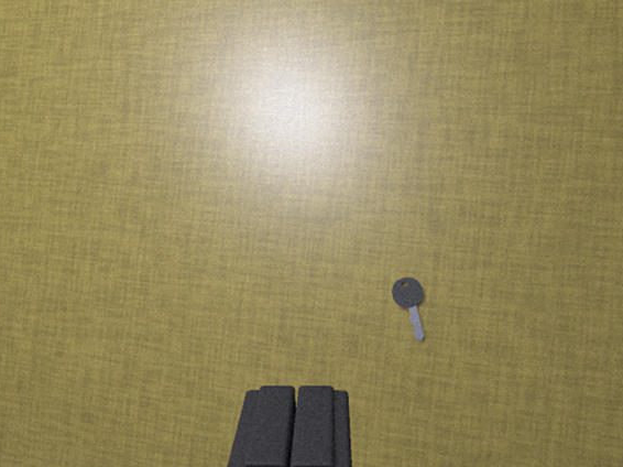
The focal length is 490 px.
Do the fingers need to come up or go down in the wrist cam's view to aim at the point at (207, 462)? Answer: down
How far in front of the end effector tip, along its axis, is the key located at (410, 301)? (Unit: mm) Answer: 188
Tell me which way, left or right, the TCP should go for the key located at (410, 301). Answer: right
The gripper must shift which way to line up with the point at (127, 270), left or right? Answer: left
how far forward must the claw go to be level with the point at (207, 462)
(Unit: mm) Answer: 167
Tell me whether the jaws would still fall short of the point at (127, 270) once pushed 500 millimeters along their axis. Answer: No.
